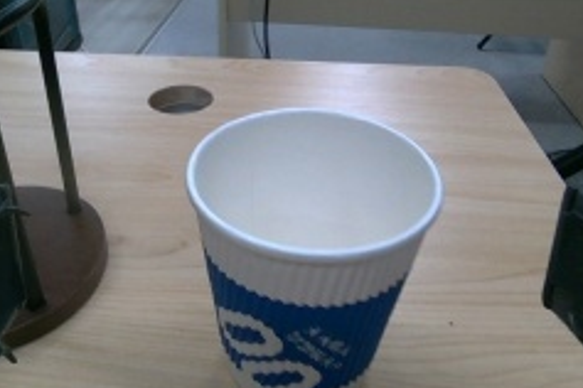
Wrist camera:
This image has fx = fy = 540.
1. In the real world, how wide is the cup near (316,185)? Give it in centimeters.
7
2. What's the real length of the cup near (316,185), longest dimension? Give it in centimeters.
10
3. Estimate the camera's range to the cup near (316,185). Give it in centimeters.
21
